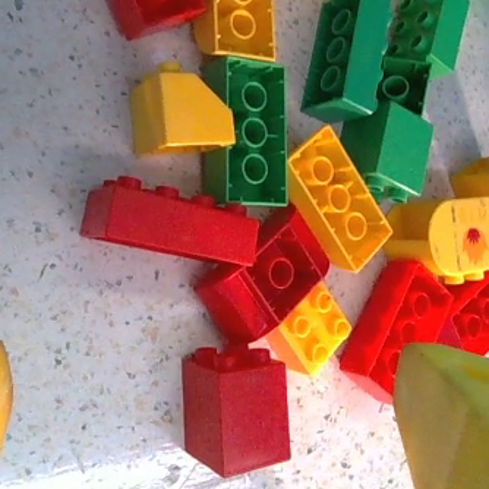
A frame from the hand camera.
In the left-right direction, the yellow brick at <331, 196> is displaced from the claw by 62 millimetres right.
Distance from the fingertips to the green brick at <246, 172>: 164 millimetres.
The distance between the camera and the yellow brick at <331, 196> comes out to 274 millimetres.
